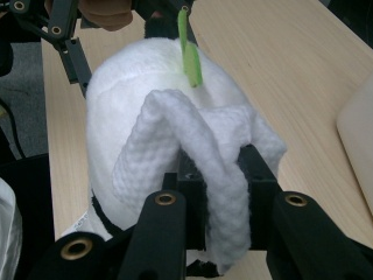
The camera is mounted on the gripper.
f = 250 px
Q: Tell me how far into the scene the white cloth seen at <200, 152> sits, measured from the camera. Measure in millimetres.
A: It's about 80 millimetres away.
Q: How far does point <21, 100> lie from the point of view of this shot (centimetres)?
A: That's 123.6 centimetres.
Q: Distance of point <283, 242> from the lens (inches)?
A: Maybe 2.5 inches.
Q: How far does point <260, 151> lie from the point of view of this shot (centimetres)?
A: Around 10.2 centimetres.
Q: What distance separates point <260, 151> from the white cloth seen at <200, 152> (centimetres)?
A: It's about 3.4 centimetres.
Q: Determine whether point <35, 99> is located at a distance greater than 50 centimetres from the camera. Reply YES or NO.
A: YES
